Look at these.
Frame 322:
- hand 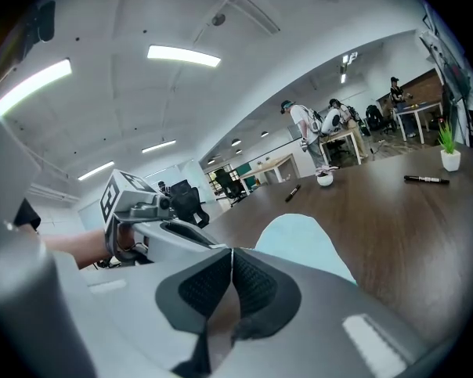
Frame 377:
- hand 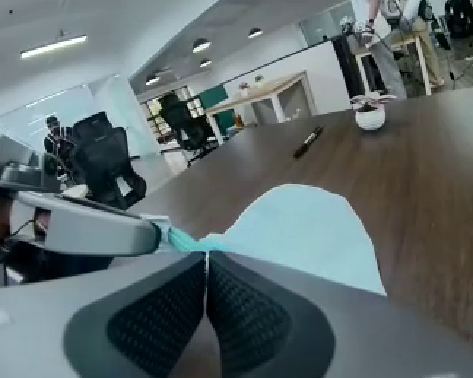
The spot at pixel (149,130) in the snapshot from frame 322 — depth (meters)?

Approximately 3.15 m.

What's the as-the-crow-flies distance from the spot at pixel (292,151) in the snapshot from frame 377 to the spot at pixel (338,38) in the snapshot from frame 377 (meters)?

My estimate is 2.37 m.

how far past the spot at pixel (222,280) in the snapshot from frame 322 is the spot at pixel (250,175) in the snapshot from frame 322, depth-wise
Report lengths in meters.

2.33 m, approximately.

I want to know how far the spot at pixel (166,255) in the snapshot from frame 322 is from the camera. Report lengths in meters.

The depth is 0.10 m.

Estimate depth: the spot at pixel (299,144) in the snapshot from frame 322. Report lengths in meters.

Looks like 2.27 m.

